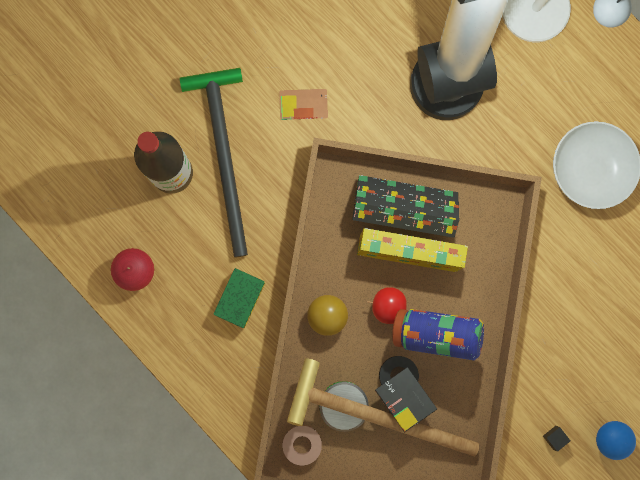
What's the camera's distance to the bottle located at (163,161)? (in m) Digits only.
1.60
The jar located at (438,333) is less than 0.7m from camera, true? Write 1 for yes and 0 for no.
0
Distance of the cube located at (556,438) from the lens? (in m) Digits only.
1.77
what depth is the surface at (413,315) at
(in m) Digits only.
1.71
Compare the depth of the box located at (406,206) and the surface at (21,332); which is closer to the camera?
box located at (406,206)
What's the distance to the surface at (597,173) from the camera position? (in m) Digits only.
1.84
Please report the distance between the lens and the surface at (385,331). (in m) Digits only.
1.81
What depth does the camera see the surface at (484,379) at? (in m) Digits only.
1.80
